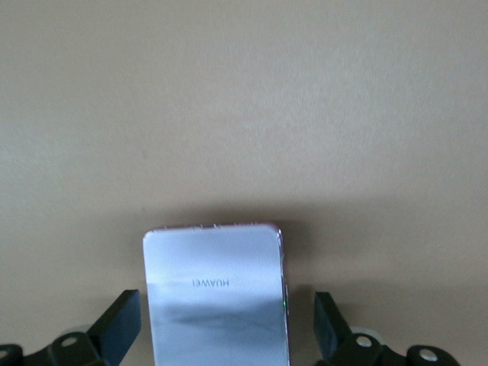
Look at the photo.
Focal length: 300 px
Hand cam up/down from the tool axis for the phone: up
distance from camera to the phone: 15 centimetres
